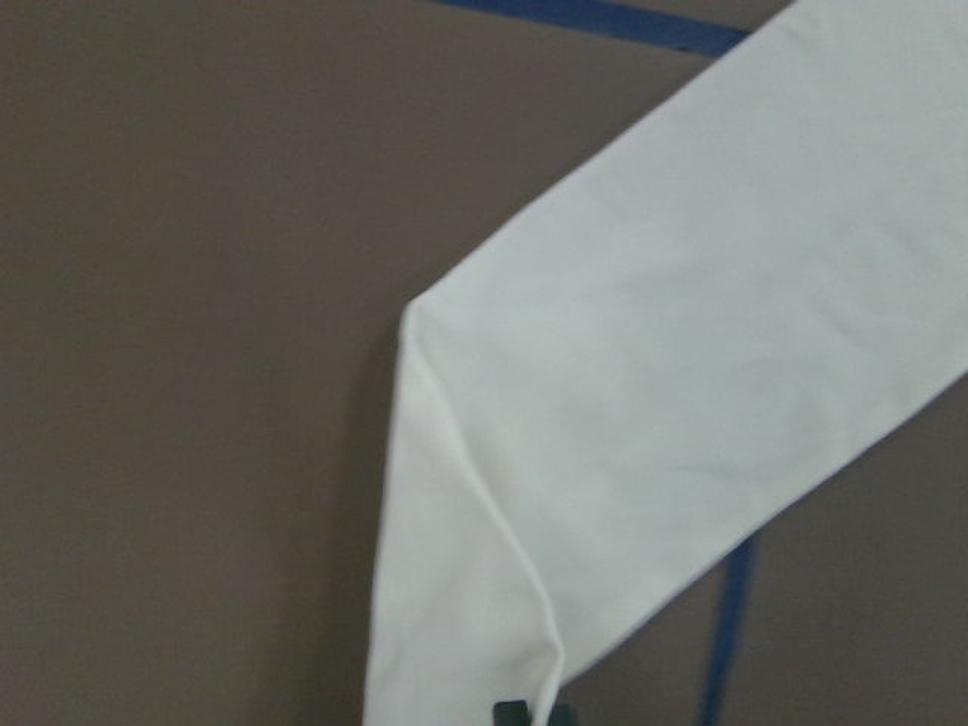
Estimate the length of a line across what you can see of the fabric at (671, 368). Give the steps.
Physical span: about 12.4 cm
Edge pixels: (533, 203), (785, 505)
Apparent span = sqrt((785 - 533)^2 + (505 - 203)^2) = 393 px
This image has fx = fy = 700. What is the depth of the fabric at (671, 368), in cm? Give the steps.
Distance = focal length * physical span / apparent span = 700 * 12.4 / 393 = 22.1 cm
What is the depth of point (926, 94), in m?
0.224
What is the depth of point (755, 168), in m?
0.214
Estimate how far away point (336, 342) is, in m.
0.197
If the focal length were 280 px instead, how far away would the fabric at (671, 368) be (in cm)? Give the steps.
Distance = focal length * physical span / apparent span = 280 * 12.4 / 393 = 8.8 cm
